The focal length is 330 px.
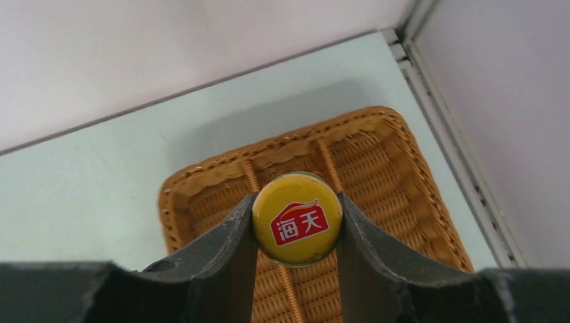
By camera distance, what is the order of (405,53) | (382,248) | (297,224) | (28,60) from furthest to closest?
(405,53), (28,60), (297,224), (382,248)

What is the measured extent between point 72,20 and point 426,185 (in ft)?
1.258

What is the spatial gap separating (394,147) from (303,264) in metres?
0.315

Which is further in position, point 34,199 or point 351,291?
point 34,199

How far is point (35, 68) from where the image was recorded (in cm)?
33.2

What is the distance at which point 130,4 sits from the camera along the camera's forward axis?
30.1 cm

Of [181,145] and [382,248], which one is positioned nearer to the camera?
[382,248]

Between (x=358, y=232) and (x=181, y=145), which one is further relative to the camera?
(x=181, y=145)

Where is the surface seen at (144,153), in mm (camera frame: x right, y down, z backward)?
(-182, -10, -434)

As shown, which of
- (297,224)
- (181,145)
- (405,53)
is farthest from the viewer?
(405,53)

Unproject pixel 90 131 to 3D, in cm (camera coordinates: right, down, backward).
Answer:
(-25.5, -4.0, -44.1)

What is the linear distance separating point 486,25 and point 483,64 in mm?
48

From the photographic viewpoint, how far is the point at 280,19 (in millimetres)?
393

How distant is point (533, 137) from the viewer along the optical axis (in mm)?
361

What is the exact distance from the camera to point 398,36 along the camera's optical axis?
50.5 cm

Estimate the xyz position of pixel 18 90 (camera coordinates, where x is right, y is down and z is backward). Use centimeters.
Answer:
(-27.6, -7.3, -35.2)

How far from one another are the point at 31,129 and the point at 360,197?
418 millimetres

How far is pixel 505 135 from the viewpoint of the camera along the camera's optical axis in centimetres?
40.3

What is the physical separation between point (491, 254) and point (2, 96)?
58.8 cm

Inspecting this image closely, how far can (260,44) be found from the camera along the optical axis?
0.426m

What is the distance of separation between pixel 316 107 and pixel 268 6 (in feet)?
0.469

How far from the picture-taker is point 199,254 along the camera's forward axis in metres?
0.084

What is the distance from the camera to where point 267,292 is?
38.1 cm
